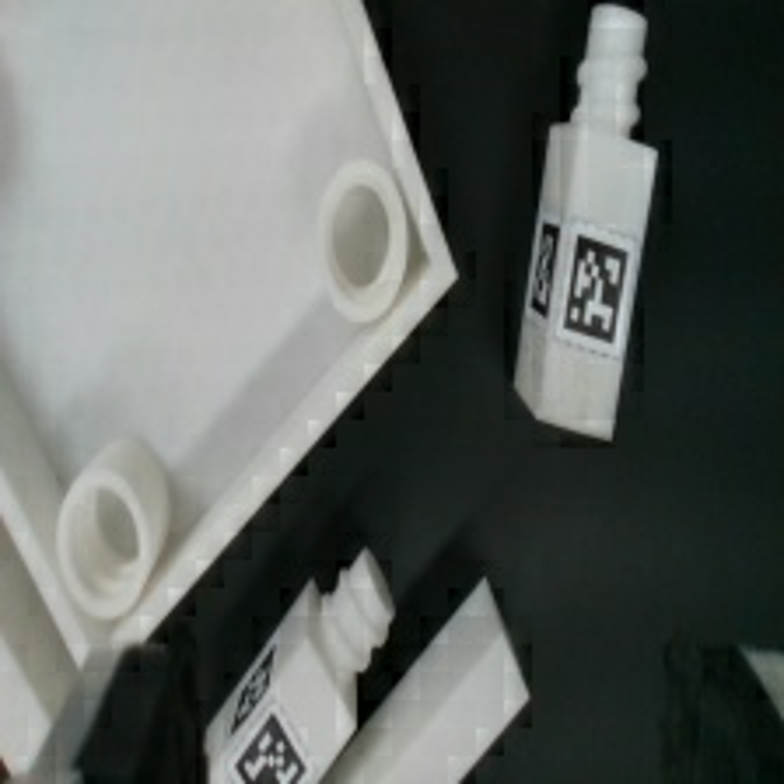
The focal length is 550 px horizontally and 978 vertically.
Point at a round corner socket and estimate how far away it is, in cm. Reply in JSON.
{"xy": [362, 225], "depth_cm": 22.0}
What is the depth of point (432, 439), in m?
0.24
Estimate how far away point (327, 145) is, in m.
0.22
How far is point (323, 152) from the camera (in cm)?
21.7
